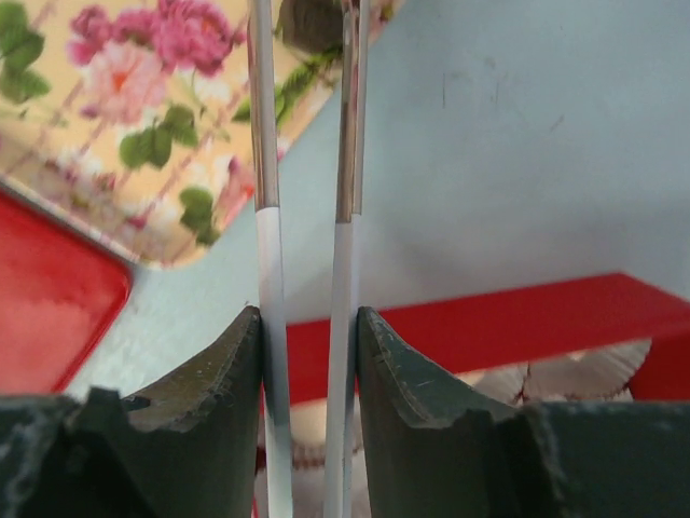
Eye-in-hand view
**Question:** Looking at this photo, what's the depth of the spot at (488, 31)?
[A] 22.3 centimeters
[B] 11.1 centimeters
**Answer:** [A]

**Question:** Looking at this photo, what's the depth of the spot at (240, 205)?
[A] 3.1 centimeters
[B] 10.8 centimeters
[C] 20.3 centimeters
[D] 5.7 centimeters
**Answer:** [C]

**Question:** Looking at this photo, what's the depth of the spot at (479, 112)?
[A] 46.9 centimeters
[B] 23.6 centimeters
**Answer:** [B]

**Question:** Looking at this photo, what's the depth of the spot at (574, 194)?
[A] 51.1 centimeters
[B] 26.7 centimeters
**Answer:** [B]

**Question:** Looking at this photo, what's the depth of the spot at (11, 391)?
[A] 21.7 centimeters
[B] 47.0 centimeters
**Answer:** [A]

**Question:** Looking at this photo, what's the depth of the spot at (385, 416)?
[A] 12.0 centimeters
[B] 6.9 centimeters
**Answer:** [B]

